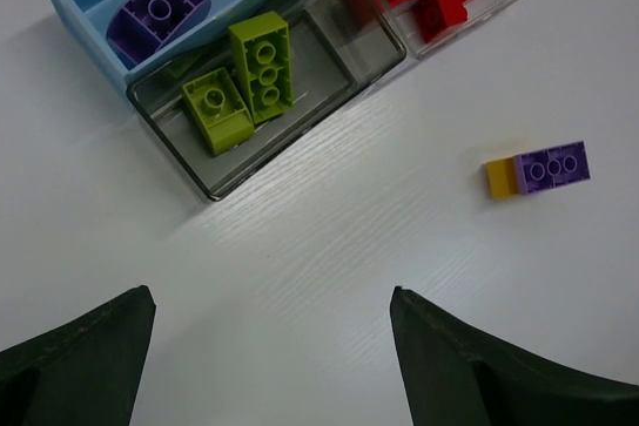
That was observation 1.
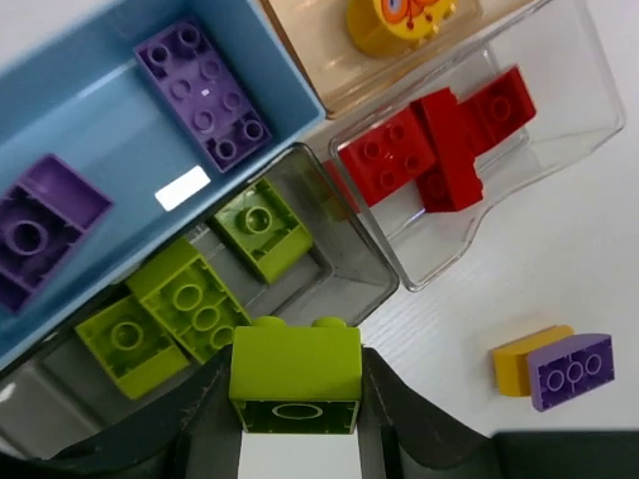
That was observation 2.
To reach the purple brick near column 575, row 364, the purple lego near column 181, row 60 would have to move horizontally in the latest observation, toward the right.
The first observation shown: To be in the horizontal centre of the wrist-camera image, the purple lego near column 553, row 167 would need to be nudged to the left.
